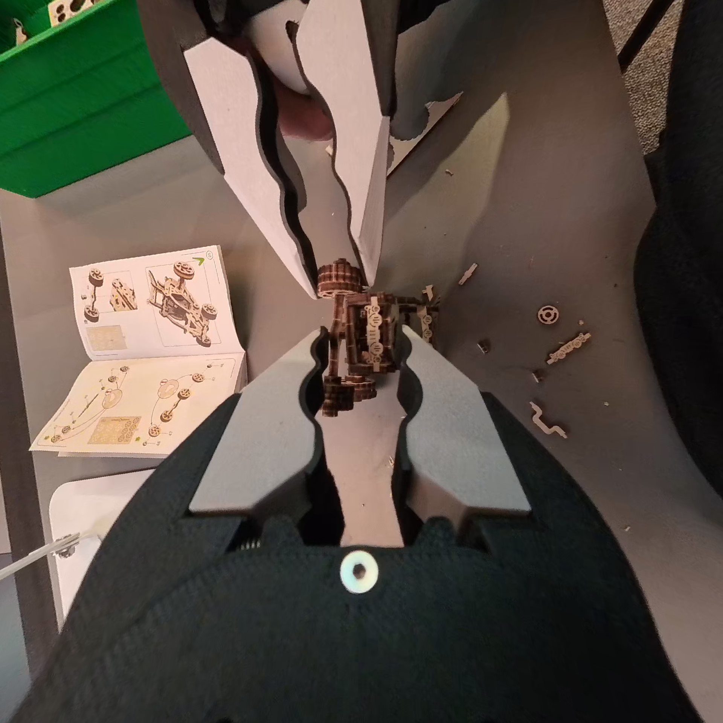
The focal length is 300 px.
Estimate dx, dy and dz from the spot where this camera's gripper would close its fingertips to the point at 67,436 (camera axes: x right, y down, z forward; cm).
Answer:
(-23.6, 7.6, 9.2)

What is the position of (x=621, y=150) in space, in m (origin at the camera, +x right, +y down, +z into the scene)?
(0.176, -0.143, 0.206)

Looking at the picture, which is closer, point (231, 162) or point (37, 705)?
point (37, 705)

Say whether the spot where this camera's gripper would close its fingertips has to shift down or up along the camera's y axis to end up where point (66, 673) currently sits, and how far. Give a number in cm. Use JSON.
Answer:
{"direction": "down", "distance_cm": 5.9}

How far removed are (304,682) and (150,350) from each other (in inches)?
11.88

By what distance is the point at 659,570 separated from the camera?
199mm

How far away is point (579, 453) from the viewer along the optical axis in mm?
210

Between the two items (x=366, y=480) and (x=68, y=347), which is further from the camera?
(x=68, y=347)

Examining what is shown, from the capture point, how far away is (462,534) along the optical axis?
65 millimetres

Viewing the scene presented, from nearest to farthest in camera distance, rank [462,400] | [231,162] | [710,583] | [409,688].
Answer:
[409,688]
[462,400]
[231,162]
[710,583]

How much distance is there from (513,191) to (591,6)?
0.432ft

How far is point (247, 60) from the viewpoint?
0.111 m

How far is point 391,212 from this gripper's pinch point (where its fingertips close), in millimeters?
134

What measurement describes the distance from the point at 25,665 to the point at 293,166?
53.5 centimetres

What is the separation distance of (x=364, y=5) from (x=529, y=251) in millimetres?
171

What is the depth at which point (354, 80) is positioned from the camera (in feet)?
0.357

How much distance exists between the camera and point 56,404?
30.3 cm

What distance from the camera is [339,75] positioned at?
0.109 m

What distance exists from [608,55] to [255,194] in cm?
26.6

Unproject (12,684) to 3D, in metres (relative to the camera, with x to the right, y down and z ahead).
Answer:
(-0.359, 0.332, 0.312)

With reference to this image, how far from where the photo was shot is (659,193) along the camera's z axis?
204mm

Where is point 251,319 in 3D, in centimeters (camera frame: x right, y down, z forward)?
(-9.5, -3.6, 26.1)

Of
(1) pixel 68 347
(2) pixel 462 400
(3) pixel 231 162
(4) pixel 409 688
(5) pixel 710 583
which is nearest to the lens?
(4) pixel 409 688

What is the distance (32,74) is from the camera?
0.194 metres

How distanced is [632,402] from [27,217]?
565mm

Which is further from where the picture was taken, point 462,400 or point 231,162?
point 231,162

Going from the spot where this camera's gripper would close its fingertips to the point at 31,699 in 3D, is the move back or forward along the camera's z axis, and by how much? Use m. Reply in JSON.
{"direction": "back", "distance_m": 0.111}
